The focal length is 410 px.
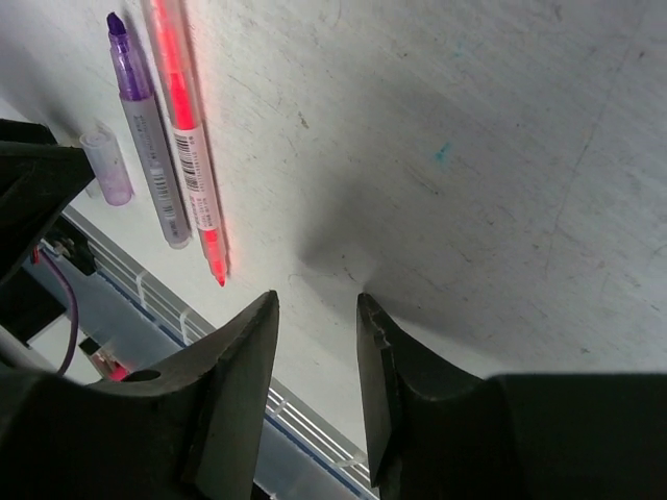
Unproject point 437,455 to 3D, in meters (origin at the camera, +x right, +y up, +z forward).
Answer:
(0.014, -0.027, 0.055)

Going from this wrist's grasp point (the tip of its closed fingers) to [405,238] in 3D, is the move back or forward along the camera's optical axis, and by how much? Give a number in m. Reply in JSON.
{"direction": "back", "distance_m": 0.032}

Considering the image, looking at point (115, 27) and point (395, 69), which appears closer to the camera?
point (395, 69)

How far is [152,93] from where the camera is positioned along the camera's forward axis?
0.14 meters

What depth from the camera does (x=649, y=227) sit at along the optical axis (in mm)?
78

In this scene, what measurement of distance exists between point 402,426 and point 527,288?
5.9cm

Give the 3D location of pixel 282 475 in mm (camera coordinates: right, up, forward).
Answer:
(-65, -281, 520)

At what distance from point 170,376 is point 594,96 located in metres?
0.09

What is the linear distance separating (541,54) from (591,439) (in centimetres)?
6.4

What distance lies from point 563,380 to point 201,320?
0.29m

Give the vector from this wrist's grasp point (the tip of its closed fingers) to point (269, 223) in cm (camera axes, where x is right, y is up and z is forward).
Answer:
(-1.8, 2.9, 0.5)

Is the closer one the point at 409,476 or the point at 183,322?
the point at 409,476

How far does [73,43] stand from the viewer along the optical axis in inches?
5.96

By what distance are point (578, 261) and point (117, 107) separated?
0.17 metres

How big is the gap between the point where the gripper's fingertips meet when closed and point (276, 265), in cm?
3.2

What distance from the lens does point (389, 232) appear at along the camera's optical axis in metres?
0.12

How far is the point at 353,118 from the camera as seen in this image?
10.1 cm

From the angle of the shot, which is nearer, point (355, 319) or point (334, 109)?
point (334, 109)

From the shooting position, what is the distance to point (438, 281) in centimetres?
12.2

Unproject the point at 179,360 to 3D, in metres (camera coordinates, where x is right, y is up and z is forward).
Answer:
(-0.032, -0.022, 0.085)

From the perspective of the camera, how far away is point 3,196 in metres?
0.17

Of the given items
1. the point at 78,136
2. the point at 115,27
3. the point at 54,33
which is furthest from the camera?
the point at 78,136

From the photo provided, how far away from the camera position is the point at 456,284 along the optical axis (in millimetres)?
118

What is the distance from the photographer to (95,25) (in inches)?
5.39

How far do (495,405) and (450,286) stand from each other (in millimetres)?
86

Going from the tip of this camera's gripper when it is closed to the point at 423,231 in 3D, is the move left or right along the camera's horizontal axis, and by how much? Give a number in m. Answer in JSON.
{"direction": "right", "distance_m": 0.031}

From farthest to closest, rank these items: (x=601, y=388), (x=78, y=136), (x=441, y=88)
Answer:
1. (x=78, y=136)
2. (x=441, y=88)
3. (x=601, y=388)
